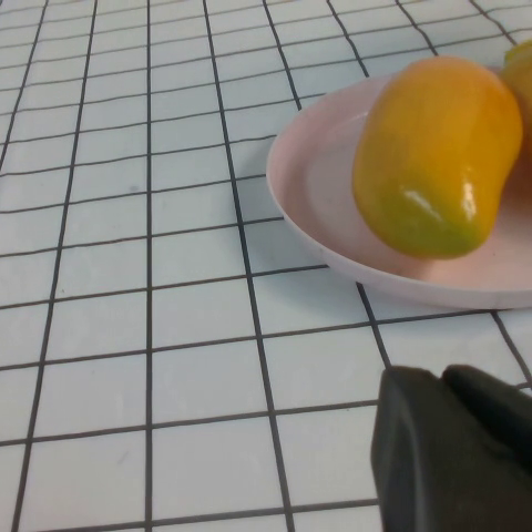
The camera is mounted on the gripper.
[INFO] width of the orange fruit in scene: 2.4 inches.
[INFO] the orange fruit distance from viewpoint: 10.3 inches.
